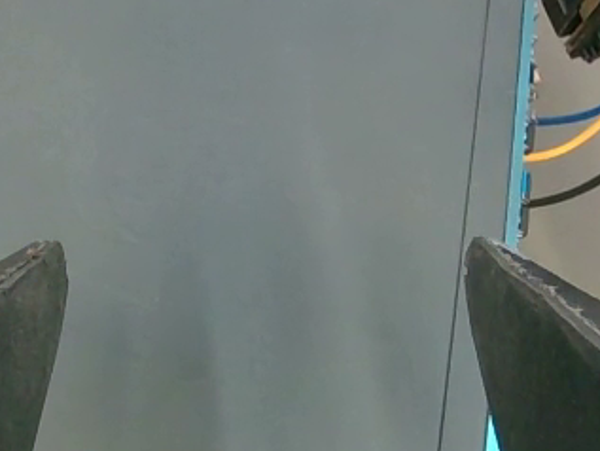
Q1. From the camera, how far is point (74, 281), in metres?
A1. Maybe 0.254 metres.

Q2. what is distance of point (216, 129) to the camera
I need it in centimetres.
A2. Maybe 27.9 centimetres.

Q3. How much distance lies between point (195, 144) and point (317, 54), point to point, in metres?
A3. Looks like 0.064 metres.

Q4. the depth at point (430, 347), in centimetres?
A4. Maybe 26.4 centimetres.

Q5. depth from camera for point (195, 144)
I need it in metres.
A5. Approximately 0.276 metres.

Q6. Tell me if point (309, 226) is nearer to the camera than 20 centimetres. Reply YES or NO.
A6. NO

